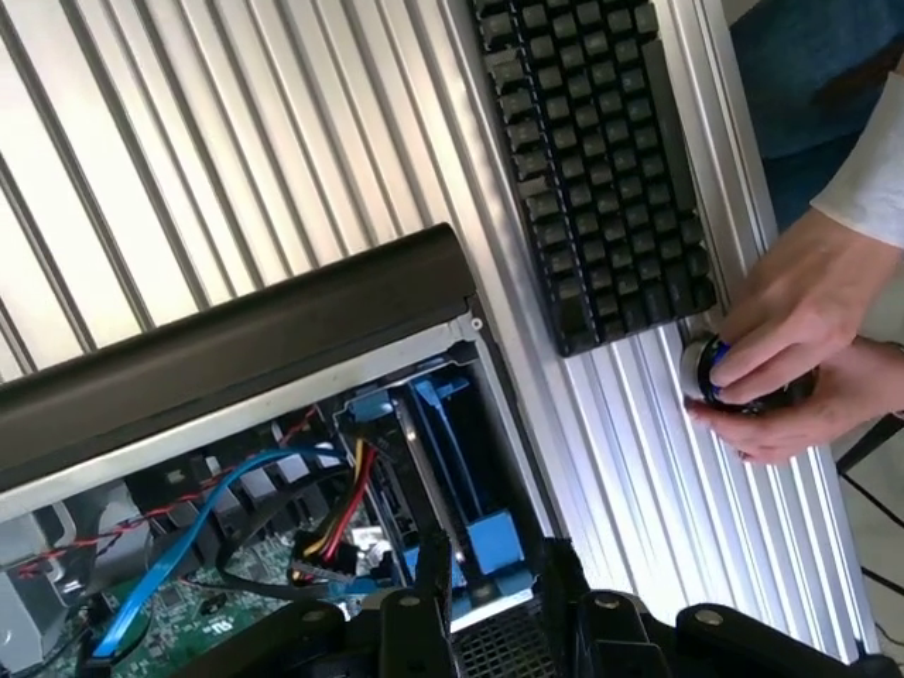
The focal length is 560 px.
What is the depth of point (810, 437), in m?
0.399
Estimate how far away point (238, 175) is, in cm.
36.8
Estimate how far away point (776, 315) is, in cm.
36.3
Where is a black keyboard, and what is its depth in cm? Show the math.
Position in the image: (575, 67)
Edges: (515, 179), (682, 141)
Size in the image = sqrt((682 - 515)^2 + (179 - 141)^2) = 171 px
True size: about 11.8 cm
Depth = focal length * true size / size in the image = 560 * 11.8 / 171 = 38.6 cm
